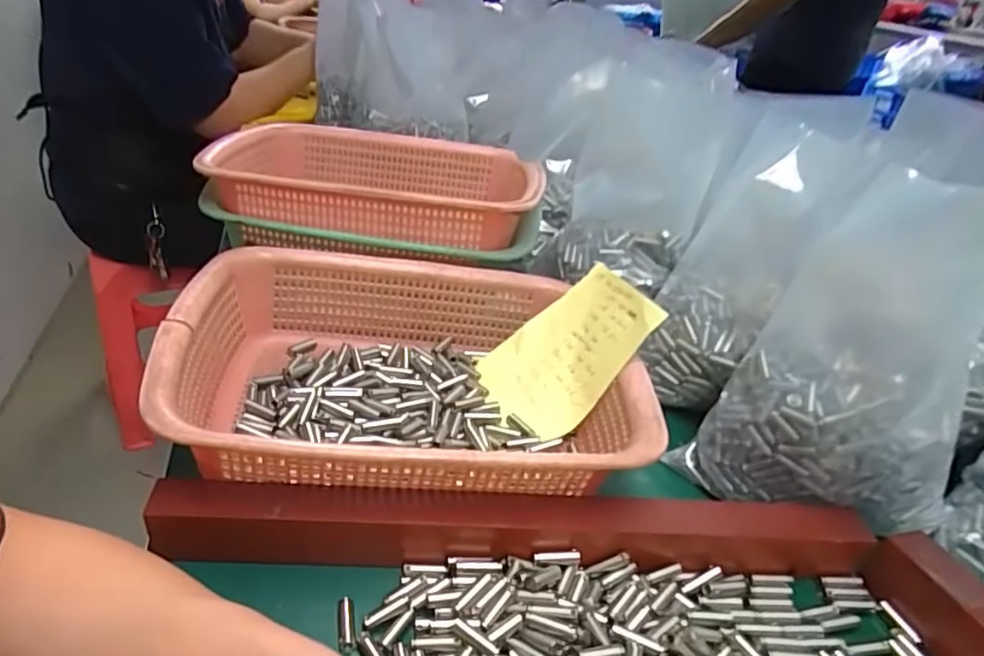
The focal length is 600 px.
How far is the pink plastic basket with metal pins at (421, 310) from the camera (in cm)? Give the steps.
Opposite edges: (139, 392), (666, 423)
Actual size ~ 36.3 cm
Size in pixels = sqrt((666 - 139)**2 + (423 - 392)**2) = 528 px
Distance = focal length * actual size / size in pixels = 600 * 36.3 / 528 = 41.2 cm
